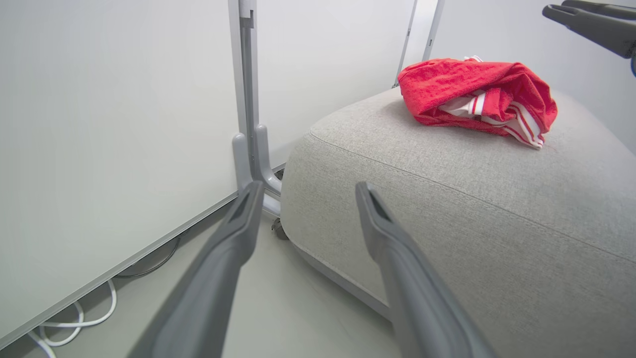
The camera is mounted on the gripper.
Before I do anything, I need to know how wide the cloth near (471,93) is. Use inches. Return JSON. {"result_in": 3.6}
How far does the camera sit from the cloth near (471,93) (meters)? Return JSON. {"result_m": 0.339}
